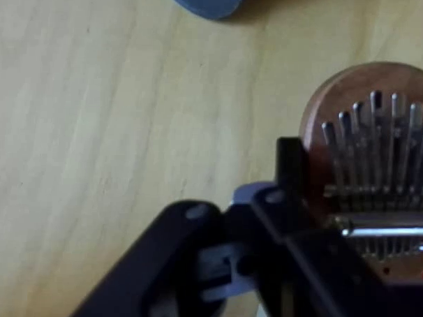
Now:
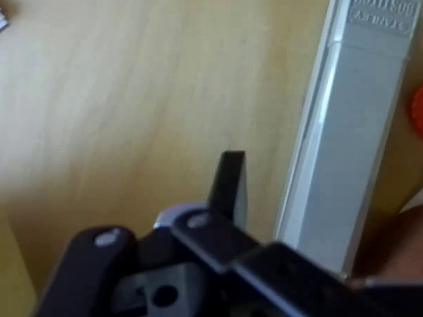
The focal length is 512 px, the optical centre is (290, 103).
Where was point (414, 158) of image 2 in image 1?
hidden
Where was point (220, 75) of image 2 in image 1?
hidden
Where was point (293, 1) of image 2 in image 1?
[268, 134]
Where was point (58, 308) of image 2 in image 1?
on the gripper
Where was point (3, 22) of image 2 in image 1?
out of view
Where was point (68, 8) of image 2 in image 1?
out of view
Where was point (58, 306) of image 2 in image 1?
on the gripper
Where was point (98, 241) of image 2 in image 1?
on the gripper
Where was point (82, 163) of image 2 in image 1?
out of view
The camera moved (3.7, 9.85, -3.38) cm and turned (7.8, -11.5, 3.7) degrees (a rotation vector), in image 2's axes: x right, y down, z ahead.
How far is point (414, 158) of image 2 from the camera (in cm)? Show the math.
Same point in image 1: hidden, so can't triangulate
Depth by eye ≈ 25.6 cm
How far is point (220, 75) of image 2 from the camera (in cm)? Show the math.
Same point in image 1: hidden, so can't triangulate
Depth by eye ≈ 25.6 cm
